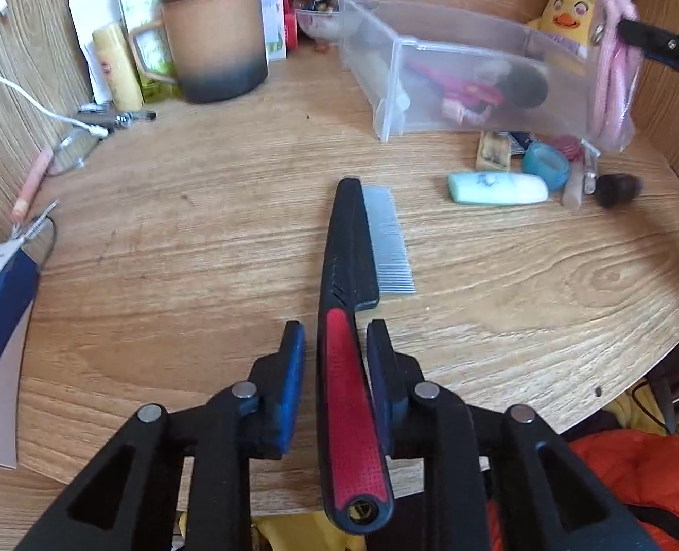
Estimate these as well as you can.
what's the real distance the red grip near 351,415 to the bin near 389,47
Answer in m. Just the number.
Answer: 0.189
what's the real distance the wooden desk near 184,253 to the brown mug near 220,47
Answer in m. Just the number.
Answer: 0.173
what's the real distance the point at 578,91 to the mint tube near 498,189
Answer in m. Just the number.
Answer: 0.154
